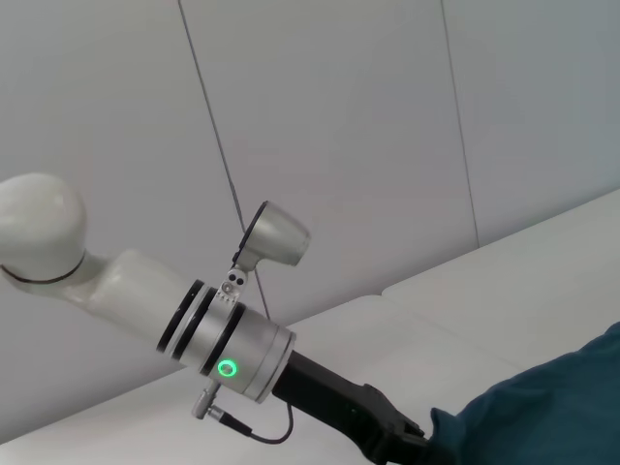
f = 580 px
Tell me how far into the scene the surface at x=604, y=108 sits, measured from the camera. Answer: roughly 42.2 in
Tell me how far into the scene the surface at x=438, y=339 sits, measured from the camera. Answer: roughly 29.3 in
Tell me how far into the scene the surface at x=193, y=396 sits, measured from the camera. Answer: roughly 29.4 in
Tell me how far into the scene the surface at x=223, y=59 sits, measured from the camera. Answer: roughly 30.2 in
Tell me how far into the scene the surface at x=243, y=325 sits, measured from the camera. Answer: roughly 17.7 in
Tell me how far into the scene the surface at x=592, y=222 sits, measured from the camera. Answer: roughly 39.6 in
